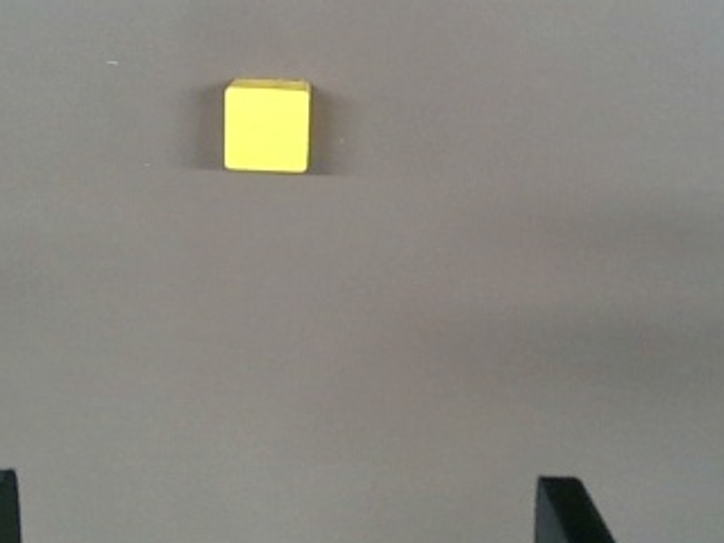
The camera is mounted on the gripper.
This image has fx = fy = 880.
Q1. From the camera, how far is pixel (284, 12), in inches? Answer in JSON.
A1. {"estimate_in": 21.3}

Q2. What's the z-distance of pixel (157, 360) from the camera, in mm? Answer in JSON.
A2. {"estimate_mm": 614}

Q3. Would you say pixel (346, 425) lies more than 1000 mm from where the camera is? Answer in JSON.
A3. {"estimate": false}

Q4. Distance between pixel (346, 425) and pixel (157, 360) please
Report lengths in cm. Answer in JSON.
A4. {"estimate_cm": 14.0}

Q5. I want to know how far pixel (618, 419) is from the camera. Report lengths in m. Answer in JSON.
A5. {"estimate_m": 0.640}

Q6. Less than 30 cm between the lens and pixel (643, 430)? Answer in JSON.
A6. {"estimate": false}

